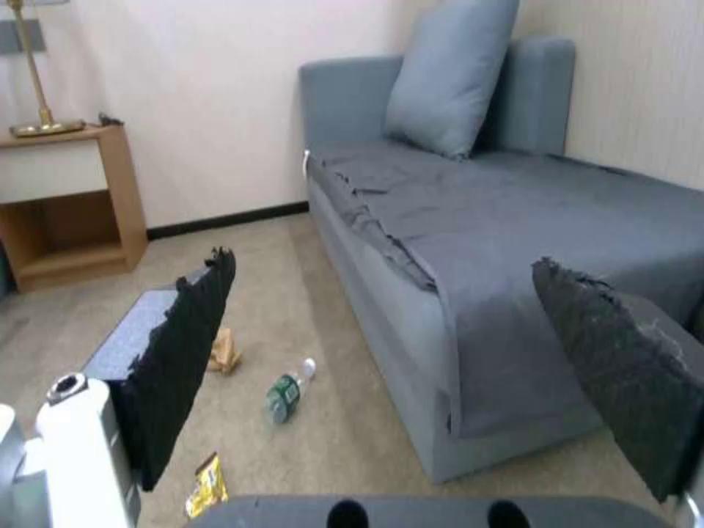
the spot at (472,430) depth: 54.3 cm.
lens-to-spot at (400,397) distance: 76.9 cm.
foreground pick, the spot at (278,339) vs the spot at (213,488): The spot at (213,488).
